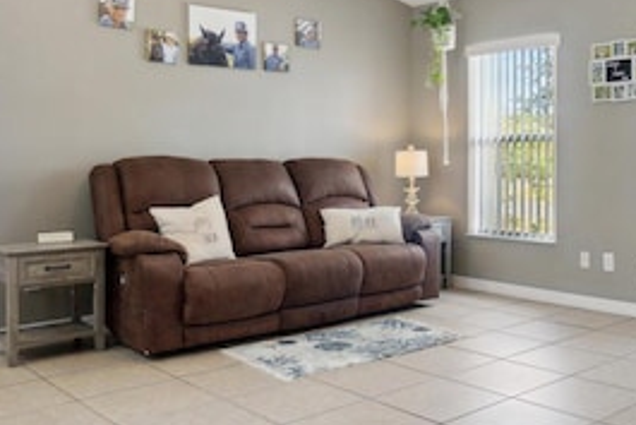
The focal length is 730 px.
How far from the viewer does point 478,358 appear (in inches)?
163

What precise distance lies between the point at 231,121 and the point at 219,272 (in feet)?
5.22

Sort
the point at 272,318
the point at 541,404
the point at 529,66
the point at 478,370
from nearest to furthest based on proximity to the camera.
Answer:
the point at 541,404 → the point at 478,370 → the point at 272,318 → the point at 529,66

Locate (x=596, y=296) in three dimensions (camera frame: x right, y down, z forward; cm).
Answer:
(208, 63, 524)

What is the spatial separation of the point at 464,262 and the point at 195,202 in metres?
2.46

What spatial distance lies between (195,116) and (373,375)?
254cm

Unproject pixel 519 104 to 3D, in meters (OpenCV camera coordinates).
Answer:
(1.66, -0.88, 5.79)

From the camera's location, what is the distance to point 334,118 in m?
6.27

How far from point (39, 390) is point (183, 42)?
2.59 metres

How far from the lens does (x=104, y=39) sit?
5.17 metres

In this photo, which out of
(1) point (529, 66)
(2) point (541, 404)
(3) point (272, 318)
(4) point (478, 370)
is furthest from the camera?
(1) point (529, 66)

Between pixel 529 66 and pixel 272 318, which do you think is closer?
pixel 272 318

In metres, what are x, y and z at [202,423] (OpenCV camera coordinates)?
(-0.46, 0.90, 3.37)

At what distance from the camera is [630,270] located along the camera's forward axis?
4973 millimetres

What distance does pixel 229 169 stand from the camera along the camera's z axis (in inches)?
215

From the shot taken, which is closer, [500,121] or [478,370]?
[478,370]

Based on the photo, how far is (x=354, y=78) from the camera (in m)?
6.35

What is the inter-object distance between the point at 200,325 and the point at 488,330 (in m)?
1.81

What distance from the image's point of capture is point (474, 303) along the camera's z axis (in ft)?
18.6

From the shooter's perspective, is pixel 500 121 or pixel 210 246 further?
pixel 500 121

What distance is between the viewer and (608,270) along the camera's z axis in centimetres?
513

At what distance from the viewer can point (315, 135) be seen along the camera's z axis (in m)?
6.17

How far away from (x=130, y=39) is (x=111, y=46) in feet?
0.46
